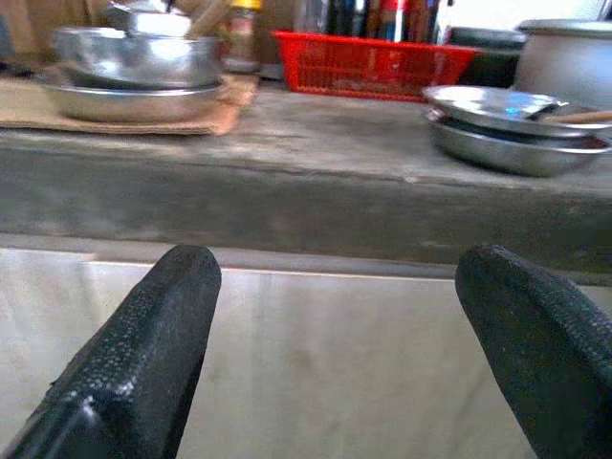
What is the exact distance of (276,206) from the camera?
0.291 metres

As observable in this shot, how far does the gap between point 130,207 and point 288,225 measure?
0.120 m

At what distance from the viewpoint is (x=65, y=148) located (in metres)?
0.278

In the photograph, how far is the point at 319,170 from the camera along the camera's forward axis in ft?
0.945

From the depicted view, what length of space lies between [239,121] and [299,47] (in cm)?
22.1

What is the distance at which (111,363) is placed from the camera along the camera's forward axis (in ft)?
0.189

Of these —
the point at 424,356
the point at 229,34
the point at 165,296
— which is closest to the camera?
the point at 165,296

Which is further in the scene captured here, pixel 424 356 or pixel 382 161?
pixel 424 356

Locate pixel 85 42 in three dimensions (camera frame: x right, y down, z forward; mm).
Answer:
(-164, -136, 287)

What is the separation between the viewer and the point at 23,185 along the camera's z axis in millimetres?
284

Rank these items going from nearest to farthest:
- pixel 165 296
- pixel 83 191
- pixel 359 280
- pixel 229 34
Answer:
1. pixel 165 296
2. pixel 83 191
3. pixel 359 280
4. pixel 229 34

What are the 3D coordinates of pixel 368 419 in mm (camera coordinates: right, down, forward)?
(67, 207, 414)

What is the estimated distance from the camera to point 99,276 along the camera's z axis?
0.323m

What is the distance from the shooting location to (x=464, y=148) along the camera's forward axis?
0.328 metres

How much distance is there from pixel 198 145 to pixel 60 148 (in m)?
0.096

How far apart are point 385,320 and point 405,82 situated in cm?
39.2

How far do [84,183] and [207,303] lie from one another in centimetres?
24.1

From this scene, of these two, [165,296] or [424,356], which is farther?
[424,356]

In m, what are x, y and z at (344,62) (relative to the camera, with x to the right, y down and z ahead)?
(0.057, -0.237, 0.563)

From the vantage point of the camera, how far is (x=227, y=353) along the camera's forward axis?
364 mm

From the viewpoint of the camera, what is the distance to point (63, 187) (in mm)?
284

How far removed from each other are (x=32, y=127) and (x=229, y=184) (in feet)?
0.533

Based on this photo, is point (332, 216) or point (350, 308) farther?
point (350, 308)
